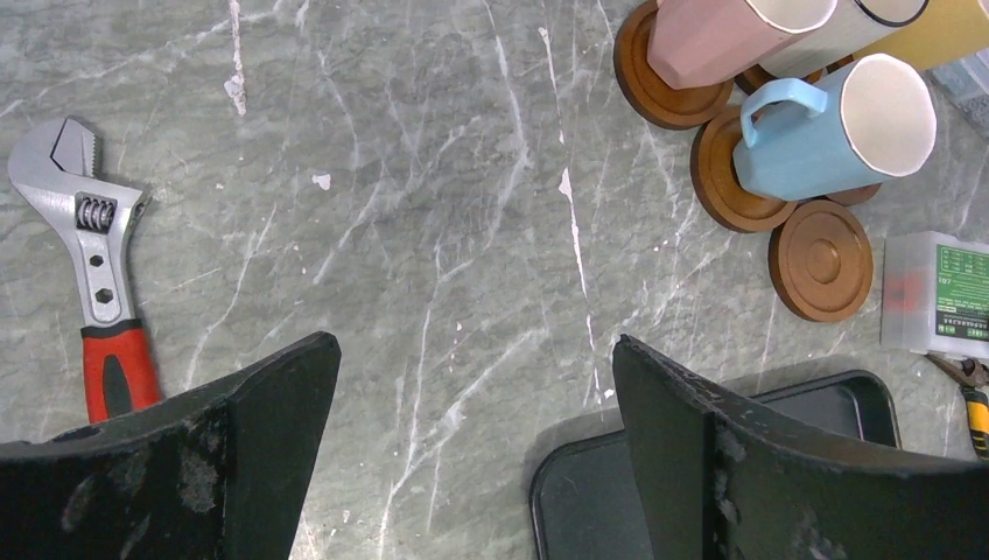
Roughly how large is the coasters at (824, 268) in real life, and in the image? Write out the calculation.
Physical size ~ 10.7 cm
Opposite edges: (793, 211), (849, 315)
Size in pixels = sqrt((849 - 793)**2 + (315 - 211)**2) = 118 px
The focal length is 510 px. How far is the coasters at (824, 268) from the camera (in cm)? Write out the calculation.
Depth = focal length * physical size / size in pixels = 510 * 10.7 / 118 = 46.2 cm
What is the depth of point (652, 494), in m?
0.12
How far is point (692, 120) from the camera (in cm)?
41.2
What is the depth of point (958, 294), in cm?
44.2
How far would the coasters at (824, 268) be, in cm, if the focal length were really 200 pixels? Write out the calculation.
Depth = focal length * physical size / size in pixels = 200 * 10.7 / 118 = 18.1 cm
